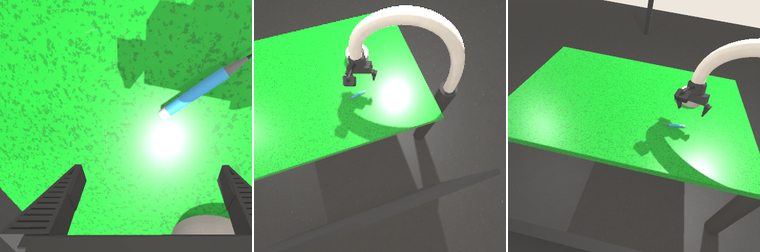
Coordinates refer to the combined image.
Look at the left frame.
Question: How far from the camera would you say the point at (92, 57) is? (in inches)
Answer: 7.6in

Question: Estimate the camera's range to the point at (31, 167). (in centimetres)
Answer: 29.6cm

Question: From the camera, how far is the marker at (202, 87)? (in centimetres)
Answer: 15.5cm

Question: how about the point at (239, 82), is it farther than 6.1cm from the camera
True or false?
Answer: true

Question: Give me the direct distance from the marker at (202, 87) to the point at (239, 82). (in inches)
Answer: 1.3in

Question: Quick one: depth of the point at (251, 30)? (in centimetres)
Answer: 13.4cm

